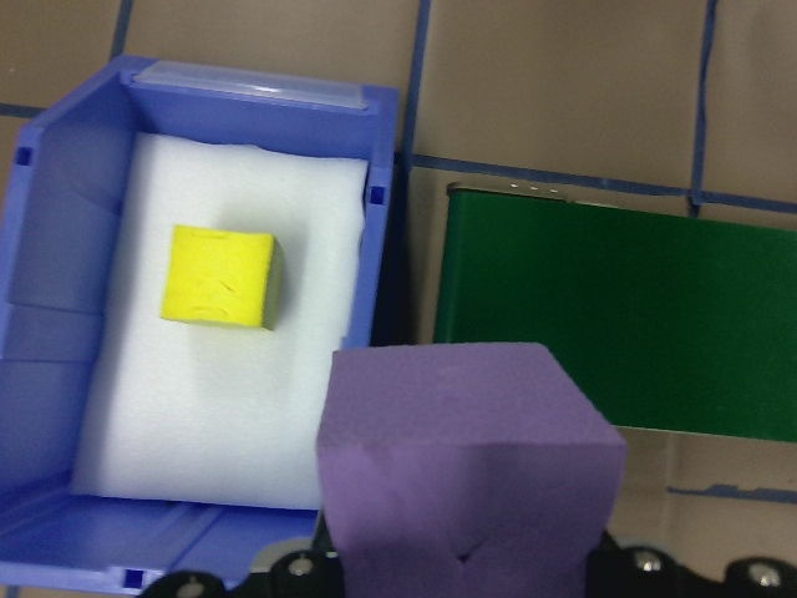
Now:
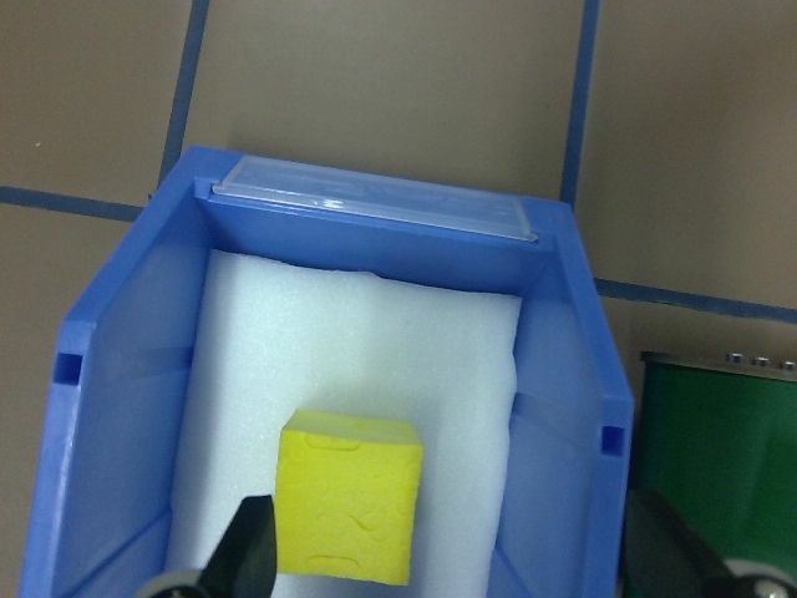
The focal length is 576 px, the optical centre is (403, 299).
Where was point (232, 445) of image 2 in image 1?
[153, 269]
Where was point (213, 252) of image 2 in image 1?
[138, 134]
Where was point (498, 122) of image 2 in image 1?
[359, 45]
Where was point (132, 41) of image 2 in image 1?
out of view
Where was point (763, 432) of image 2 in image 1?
[530, 237]
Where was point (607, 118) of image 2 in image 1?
[442, 41]
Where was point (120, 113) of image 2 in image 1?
[74, 46]
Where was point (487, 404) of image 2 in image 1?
[342, 237]
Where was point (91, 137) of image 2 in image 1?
[53, 63]
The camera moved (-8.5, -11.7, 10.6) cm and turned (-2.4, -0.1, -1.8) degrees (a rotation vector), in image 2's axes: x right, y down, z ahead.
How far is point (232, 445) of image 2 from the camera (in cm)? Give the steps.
In image 1: (153, 269)
Lens distortion: small
With the camera's turn undone = (153, 269) rotated by (2.4, 0.1, 1.8) degrees = (155, 237)
Parallax in y = 237 - 445 = -208 px
Pixels from centre = 237 - 299 = -62 px
Depth = (focal length × move down - pixels from centre × move ahead) / parallax = (576 × (-11.7) - (-62) × 10.6) / (-208) = (-6739.2 - (-657.2)) / (-208) = -6082 / (-208) = 29.2 cm
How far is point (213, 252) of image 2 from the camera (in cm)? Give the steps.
In image 1: (138, 134)
Lens distortion: small
With the camera's turn undone = (138, 134) rotated by (2.4, 0.1, 1.8) degrees = (141, 99)
Parallax in y = 99 - 252 = -153 px
Pixels from centre = 99 - 299 = -200 px
Depth = (focal length × move down - pixels from centre × move ahead) / parallax = (576 × (-11.7) - (-200) × 10.6) / (-153) = (-6739.2 - (-2120)) / (-153) = -4619.2 / (-153) = 30.2 cm
